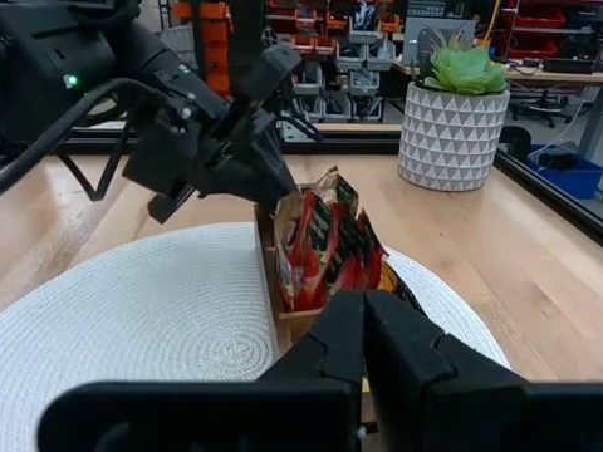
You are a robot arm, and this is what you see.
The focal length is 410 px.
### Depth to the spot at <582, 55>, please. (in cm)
298.0 cm.

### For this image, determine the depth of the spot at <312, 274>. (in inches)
10.3 in.

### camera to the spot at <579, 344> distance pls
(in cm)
29.4 cm.

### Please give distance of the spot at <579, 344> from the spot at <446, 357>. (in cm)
30.5 cm.

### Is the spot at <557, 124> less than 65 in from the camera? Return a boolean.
False

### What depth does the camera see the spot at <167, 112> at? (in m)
0.275 m.

